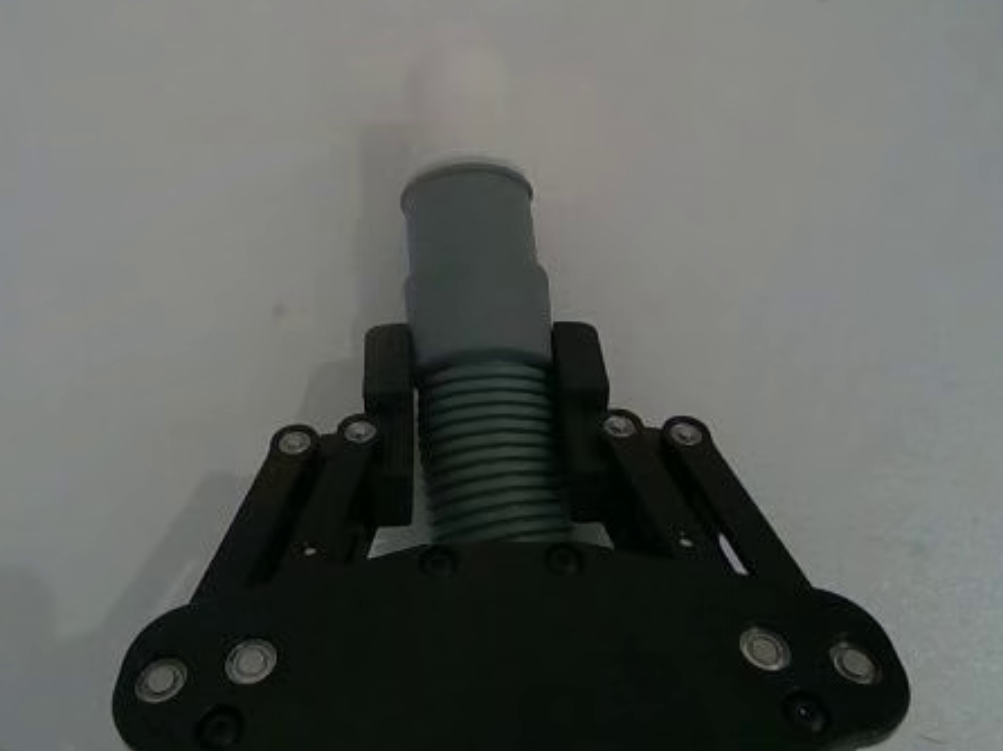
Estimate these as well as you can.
At which pixel can you see a smooth grey cuff, and how far away, in centimeters? -> (473, 255), 16.2cm
